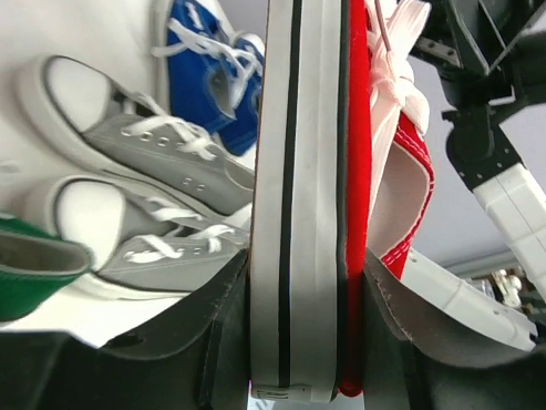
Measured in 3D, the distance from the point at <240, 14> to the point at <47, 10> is 37.9 centimeters.
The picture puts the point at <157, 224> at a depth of 36.3 centimeters.
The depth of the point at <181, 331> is 8.0 centimeters.
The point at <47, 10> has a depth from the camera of 40.7 centimeters.
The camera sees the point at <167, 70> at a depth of 48.6 centimeters.
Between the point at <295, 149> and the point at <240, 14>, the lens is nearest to the point at <295, 149>.
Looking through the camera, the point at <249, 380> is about 12.2 centimeters away.
